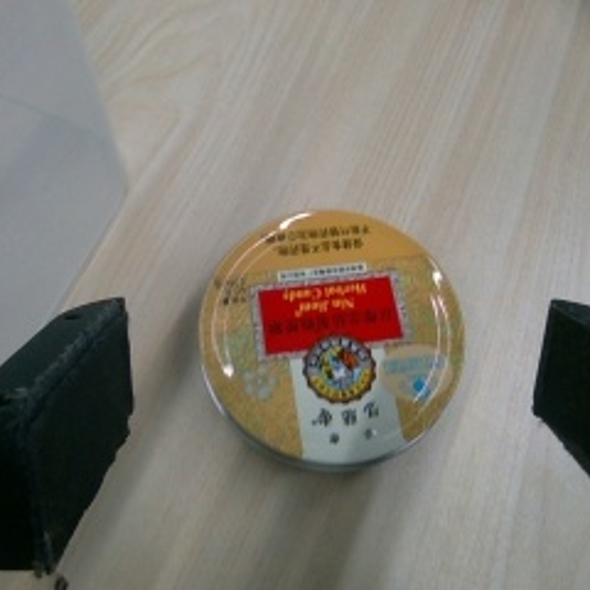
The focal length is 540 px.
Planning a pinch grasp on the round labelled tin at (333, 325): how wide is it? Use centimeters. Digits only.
6.8

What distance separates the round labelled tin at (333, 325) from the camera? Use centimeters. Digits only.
14.0

